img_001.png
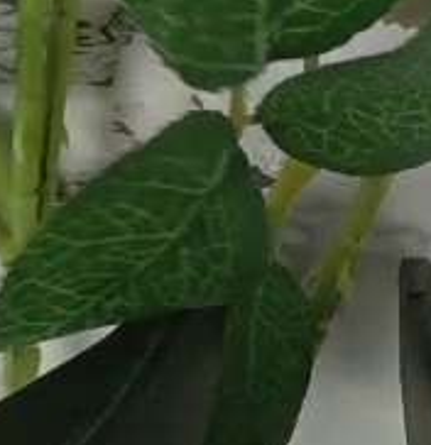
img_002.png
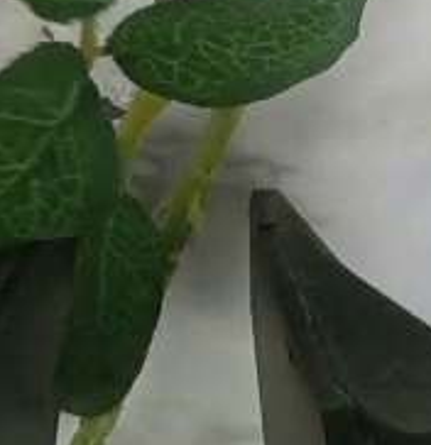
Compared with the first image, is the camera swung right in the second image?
yes
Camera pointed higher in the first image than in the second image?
yes
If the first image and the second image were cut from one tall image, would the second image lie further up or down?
down
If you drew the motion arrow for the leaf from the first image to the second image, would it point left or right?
left
